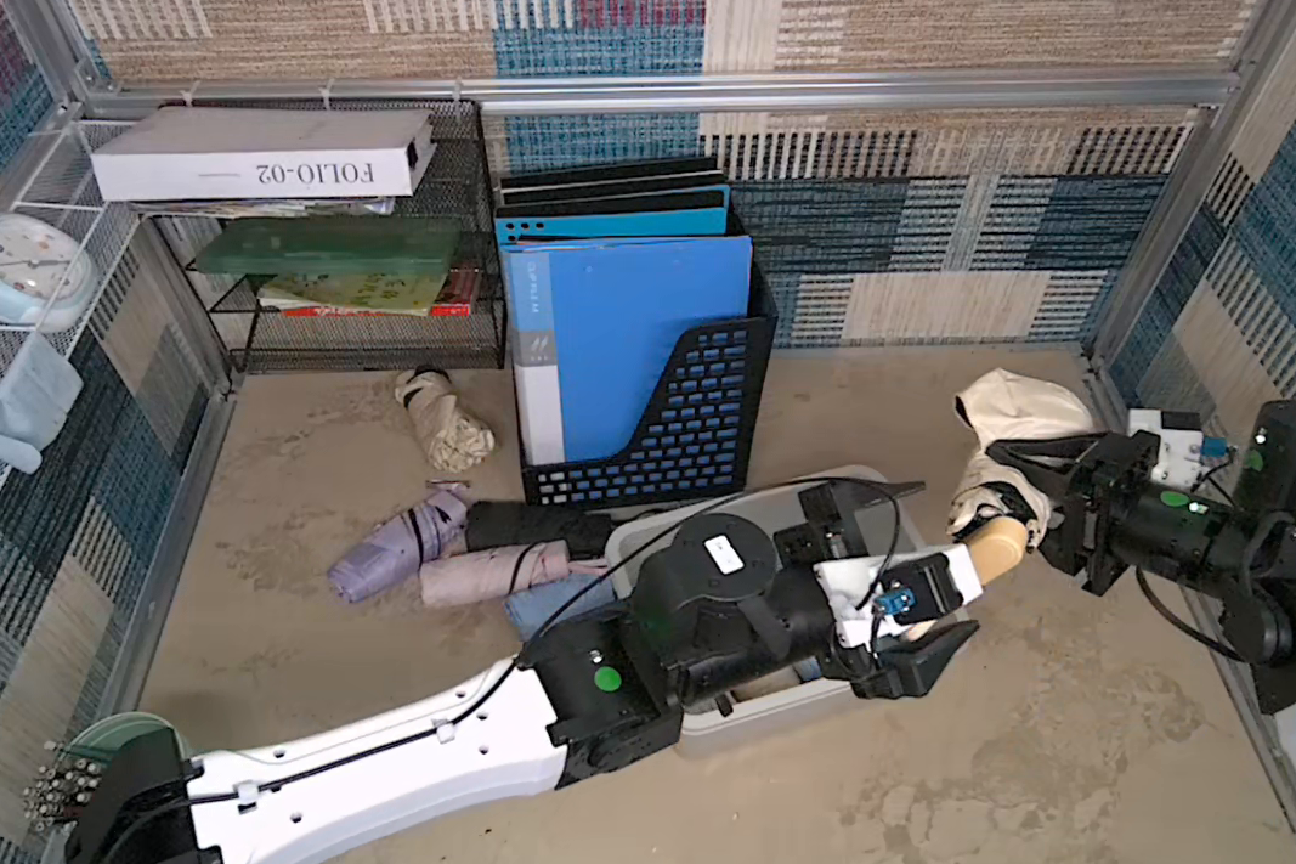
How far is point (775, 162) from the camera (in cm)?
106.0
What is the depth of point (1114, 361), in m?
1.252
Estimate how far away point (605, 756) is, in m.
0.504
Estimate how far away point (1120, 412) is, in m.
1.225
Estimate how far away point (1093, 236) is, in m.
1.141
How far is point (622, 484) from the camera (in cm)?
105.2
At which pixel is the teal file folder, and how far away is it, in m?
(701, 210), 0.956 m
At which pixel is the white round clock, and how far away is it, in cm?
(32, 274), 76.6 cm
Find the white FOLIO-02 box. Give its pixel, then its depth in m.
(391, 150), 0.806 m
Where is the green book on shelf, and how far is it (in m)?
(264, 247), 0.994 m
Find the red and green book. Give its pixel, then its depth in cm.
(453, 294), 103.5 cm
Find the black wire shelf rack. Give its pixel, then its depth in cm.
(414, 281), 104.0 cm
